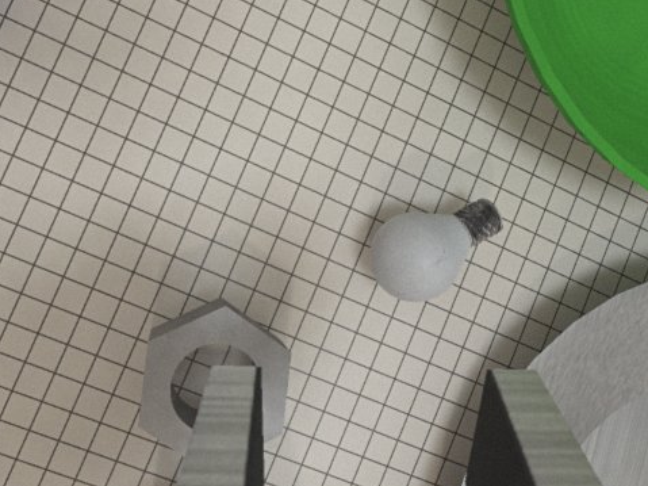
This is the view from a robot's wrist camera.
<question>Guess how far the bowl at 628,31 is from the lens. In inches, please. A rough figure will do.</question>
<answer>approx. 8in</answer>
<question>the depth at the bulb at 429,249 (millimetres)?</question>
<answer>approx. 173mm</answer>
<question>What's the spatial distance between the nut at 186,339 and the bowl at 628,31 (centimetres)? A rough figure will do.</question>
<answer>approx. 17cm</answer>
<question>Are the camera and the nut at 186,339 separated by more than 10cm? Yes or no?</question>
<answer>yes</answer>
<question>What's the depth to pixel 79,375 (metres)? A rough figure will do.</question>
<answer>approx. 0.18m</answer>
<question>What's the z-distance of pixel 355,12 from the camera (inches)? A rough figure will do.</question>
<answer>approx. 8in</answer>
